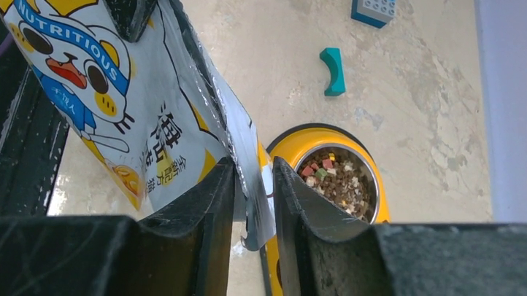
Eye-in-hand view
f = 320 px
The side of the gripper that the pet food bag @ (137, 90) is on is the left.
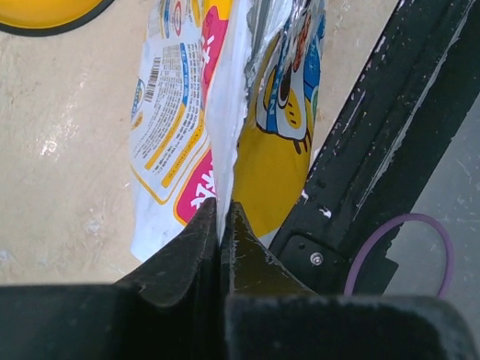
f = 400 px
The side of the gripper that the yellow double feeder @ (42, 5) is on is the left.
